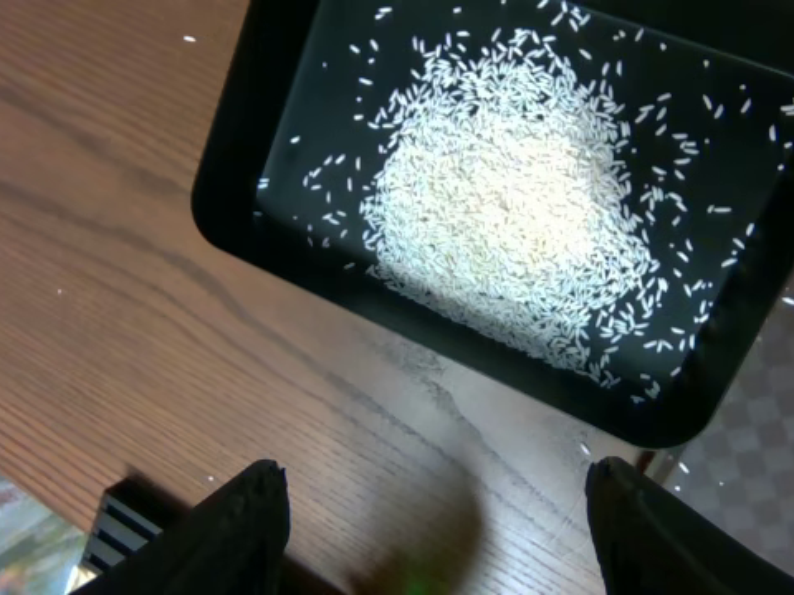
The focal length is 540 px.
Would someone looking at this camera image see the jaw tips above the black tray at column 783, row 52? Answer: No.
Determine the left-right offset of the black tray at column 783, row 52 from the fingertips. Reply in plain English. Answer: The left-right offset of the black tray with respect to the end effector is 5.9 in right.
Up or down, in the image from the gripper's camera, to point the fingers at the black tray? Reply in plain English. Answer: Seen from the hand camera, aiming at the black tray calls for a shift up.
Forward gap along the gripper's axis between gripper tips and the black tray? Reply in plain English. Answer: The fingertips would draw even with the black tray after a forward move of 7.1 in.
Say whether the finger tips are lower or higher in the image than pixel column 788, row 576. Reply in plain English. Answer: In the image, the finger tips appear higher than pixel column 788, row 576.
